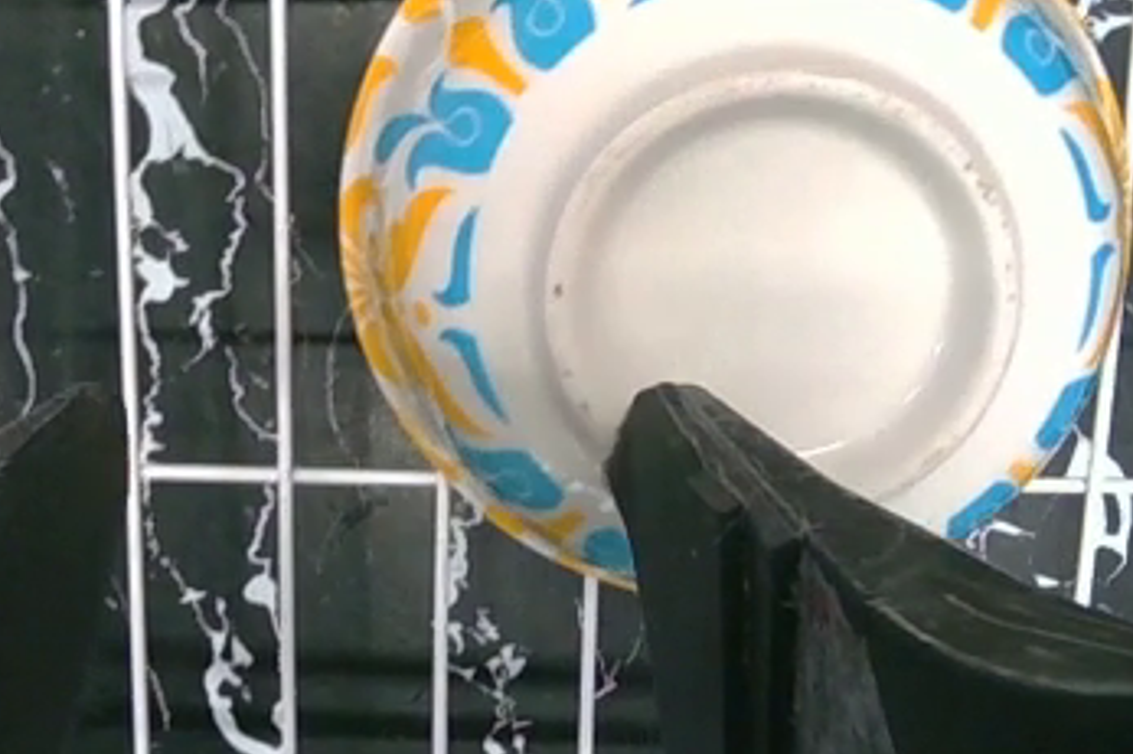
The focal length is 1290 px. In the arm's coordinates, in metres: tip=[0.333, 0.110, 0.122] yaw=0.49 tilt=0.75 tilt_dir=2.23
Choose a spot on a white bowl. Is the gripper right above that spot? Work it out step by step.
White bowl: pixel (739, 119)
Spot straight below the gripper: (400, 375)
Gap right in the image ≈ 0.041 m
Gap up in the image ≈ 0.034 m
Image right, in the arm's axes = (cos(yaw), sin(yaw)) = (cos(0.49), sin(0.49)) = (0.882, 0.471)
Image up, in the arm's axes = (-sin(yaw), cos(yaw)) = (-0.471, 0.882)
Move = gap right · image right + gap up · image up = 0.041 · (0.882, 0.471) + 0.034 · (-0.471, 0.882) = (0.020, 0.049) m
Goal = tip + move = (0.333, 0.110) + (0.020, 0.049) = (0.353, 0.159) m
Length of the move = √(0.020² + 0.049²) = 0.053 m
Lined up (within 0.02 m)? 0.053 ≥ 0.02, so no
